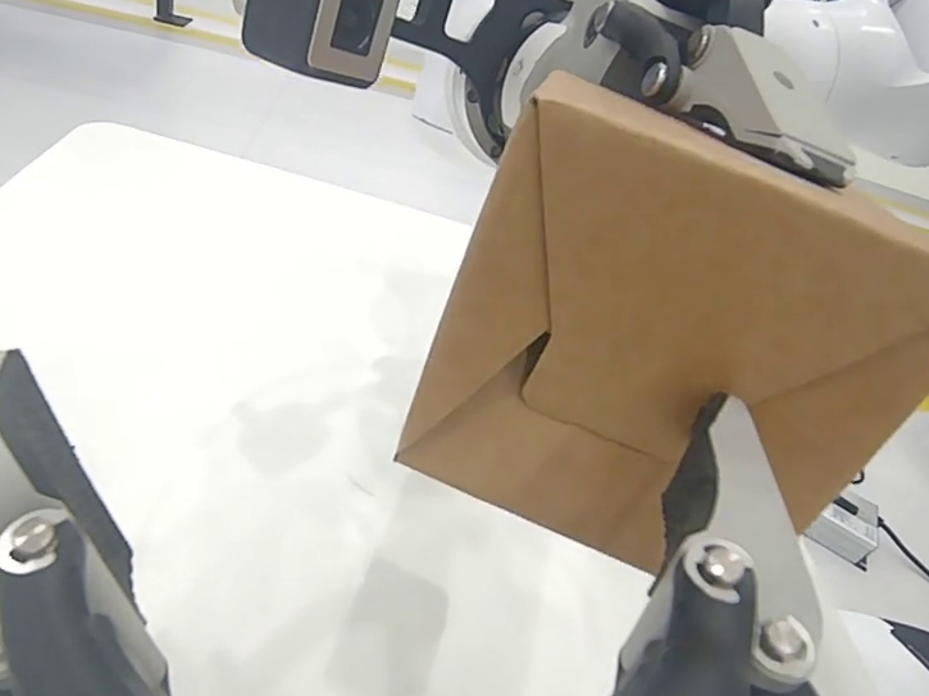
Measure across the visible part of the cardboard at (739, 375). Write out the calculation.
Real size ~ 8.6 cm
Edges: (462, 263), (890, 436)
Apparent size = sqrt((890 - 462)**2 + (436 - 263)**2) = 462 px
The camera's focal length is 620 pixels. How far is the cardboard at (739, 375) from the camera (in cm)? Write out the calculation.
Distance = focal length * real size / apparent size = 620 * 8.6 / 462 = 11.5 cm
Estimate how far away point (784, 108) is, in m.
0.12
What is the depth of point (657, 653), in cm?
7.3
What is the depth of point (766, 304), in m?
0.10
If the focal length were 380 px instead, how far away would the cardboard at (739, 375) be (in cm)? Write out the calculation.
Distance = focal length * real size / apparent size = 380 * 8.6 / 462 = 7.1 cm
